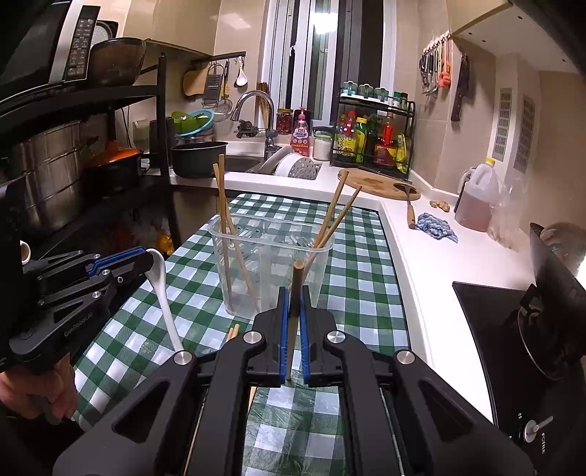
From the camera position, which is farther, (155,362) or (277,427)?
(155,362)

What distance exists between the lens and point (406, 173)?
98.3cm

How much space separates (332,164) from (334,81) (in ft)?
1.807

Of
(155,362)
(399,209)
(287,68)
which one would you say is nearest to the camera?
(155,362)

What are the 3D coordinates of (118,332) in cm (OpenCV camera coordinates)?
(-28.5, 15.2, 26.1)

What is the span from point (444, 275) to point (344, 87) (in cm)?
97.4

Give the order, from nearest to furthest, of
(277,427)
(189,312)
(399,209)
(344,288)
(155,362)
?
(277,427), (155,362), (189,312), (344,288), (399,209)

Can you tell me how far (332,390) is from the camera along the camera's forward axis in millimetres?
239

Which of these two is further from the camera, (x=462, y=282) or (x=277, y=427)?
(x=462, y=282)

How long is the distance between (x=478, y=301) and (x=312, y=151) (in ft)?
3.662

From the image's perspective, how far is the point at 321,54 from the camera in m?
0.987

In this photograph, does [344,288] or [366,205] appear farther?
[366,205]

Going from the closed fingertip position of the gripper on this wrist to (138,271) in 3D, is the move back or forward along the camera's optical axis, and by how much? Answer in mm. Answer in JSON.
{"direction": "forward", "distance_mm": 26}

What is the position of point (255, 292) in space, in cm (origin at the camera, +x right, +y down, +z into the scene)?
(-5.2, 7.4, 30.5)

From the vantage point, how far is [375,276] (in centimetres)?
44.6

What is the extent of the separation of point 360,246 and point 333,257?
96 mm

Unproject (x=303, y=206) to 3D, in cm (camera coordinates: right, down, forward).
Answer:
(3.3, -10.5, 71.9)

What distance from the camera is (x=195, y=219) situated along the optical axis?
892 mm

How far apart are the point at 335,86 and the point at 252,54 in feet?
1.743

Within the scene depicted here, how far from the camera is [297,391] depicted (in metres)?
0.236

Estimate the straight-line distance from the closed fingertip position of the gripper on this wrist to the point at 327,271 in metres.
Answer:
0.330

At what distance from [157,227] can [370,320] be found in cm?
95.3

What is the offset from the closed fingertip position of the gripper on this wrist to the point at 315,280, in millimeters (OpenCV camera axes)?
(26, 15, 148)

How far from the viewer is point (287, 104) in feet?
3.934

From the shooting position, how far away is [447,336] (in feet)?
0.807

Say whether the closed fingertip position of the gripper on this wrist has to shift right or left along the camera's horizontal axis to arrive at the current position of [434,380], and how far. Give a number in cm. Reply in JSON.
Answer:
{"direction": "right", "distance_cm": 4.3}

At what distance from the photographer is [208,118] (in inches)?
42.14
